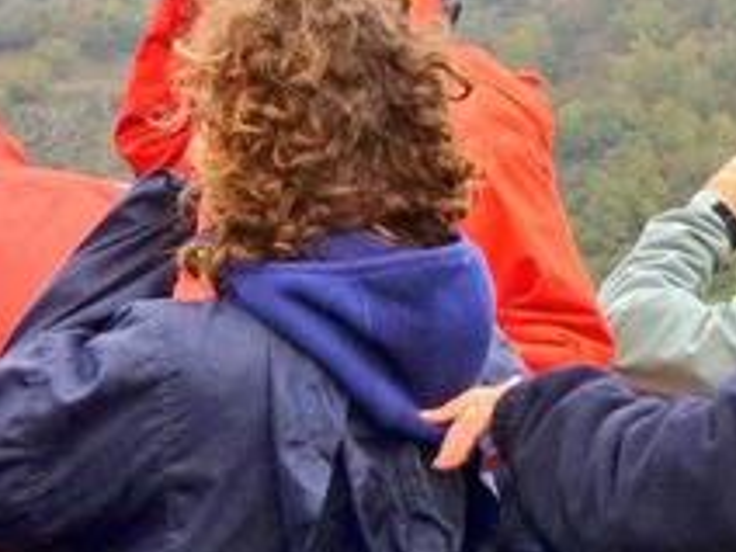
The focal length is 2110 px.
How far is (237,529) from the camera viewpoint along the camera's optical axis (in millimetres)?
1961

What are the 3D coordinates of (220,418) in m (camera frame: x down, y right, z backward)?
(0.13, -0.14, -1.95)

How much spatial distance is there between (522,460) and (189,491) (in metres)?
0.32

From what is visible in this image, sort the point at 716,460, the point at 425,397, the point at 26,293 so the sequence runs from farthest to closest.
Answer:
the point at 26,293
the point at 425,397
the point at 716,460

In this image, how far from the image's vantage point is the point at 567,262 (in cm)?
283

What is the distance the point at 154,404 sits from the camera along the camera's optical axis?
6.33 ft

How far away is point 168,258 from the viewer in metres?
2.15

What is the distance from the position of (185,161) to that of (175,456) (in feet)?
1.98

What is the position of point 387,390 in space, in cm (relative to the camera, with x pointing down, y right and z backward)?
(11, 2, -200)

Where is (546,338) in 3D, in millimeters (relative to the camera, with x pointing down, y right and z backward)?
(81, 233, -2754)

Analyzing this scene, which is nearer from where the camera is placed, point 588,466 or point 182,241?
point 588,466

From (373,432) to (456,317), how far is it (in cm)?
14

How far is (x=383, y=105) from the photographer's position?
2.04 meters

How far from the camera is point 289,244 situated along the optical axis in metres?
2.01

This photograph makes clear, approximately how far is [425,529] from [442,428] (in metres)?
0.10

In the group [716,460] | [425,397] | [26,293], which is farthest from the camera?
[26,293]

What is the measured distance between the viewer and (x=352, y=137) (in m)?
2.02

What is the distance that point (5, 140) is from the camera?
112 inches

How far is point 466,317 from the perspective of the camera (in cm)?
206

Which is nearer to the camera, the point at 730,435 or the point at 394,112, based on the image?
the point at 730,435

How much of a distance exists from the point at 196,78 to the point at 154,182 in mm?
170

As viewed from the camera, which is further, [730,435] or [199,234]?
[199,234]

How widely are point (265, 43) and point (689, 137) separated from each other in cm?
7468
